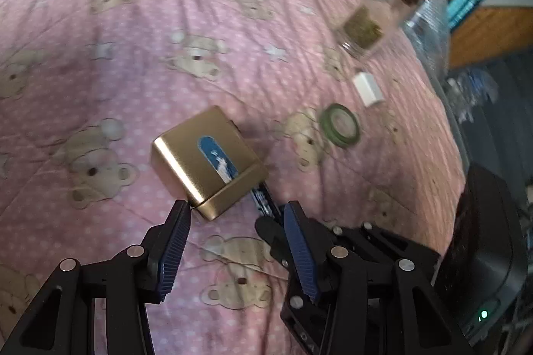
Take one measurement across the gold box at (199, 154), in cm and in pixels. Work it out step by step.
Actual size: about 5.2 cm
Endpoints: (178, 125), (234, 202)
Size in the image = sqrt((234 - 178)^2 + (202 - 125)^2) = 95 px
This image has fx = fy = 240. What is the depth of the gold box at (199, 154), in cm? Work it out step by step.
Distance = focal length * actual size / size in the image = 240 * 5.2 / 95 = 13.1 cm
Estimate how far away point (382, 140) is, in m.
0.258
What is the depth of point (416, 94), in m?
0.366
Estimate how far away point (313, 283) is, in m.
0.068
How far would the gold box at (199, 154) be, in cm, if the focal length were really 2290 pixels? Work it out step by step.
Distance = focal length * actual size / size in the image = 2290 * 5.2 / 95 = 125.3 cm
